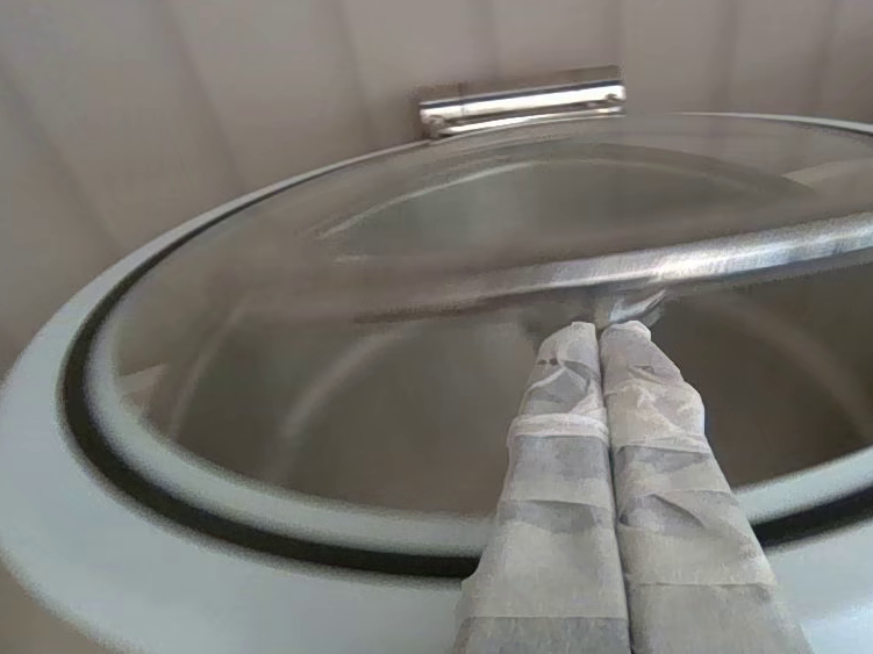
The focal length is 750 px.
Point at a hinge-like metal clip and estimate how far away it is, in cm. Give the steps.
Location: (469, 106)
Edge pixels: (418, 114), (623, 87)
Apparent size = √((623 − 418)² + (114 − 87)²) = 207 px
Physical size ≈ 12.7 cm
Depth = focal length × physical size ÷ apparent size = 750 × 12.7 ÷ 207 = 46.0 cm
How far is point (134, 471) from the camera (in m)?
0.155
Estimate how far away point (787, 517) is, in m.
0.128
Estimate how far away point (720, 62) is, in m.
0.491
